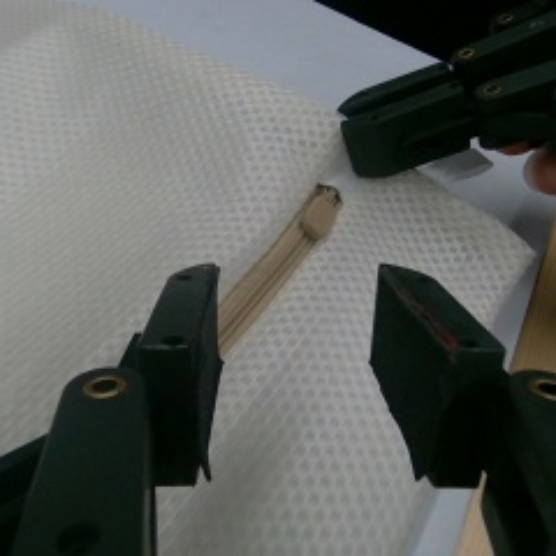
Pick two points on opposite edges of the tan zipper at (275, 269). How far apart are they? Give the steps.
Real span ≈ 1.3 cm
Endpoints: (260, 257), (288, 280)
Apparent span = √((288 - 260)² + (280 - 257)²) = 36 px
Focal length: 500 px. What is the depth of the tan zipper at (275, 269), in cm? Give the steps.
Depth = focal length × real span / apparent span = 500 × 1.3 / 36 = 18.1 cm
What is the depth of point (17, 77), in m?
0.218
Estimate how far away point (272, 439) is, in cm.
14.6
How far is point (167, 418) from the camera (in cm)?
7.6
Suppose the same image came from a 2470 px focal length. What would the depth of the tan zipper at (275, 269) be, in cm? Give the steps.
Depth = focal length × real span / apparent span = 2470 × 1.3 / 36 = 89.2 cm
